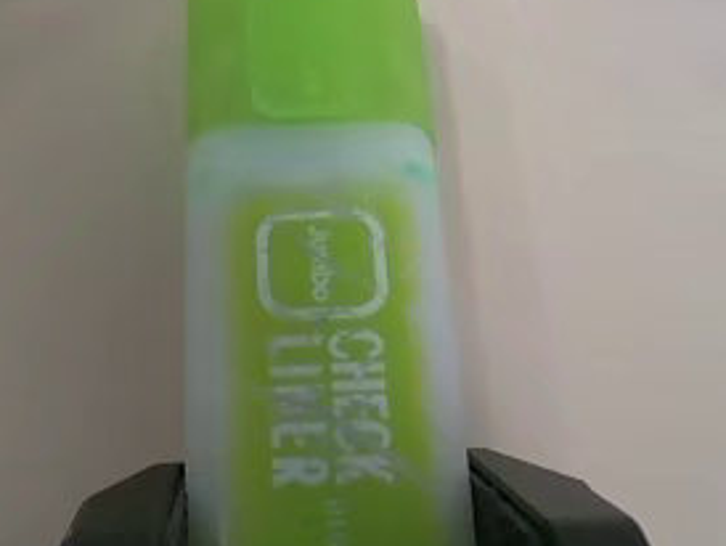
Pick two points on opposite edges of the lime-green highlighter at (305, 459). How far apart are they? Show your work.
Physical size ≈ 2.2 cm
Edge pixels: (189, 459), (465, 459)
Apparent size = 465 - 189 = 276 px
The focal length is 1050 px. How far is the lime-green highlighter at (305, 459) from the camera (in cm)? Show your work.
Distance = focal length · physical size / apparent size = 1050 · 2.2 / 276 = 8.4 cm
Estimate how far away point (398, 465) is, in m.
0.084
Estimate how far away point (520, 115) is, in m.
0.128
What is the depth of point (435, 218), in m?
0.093
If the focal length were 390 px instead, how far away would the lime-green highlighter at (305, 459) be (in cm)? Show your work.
Distance = focal length · physical size / apparent size = 390 · 2.2 / 276 = 3.1 cm
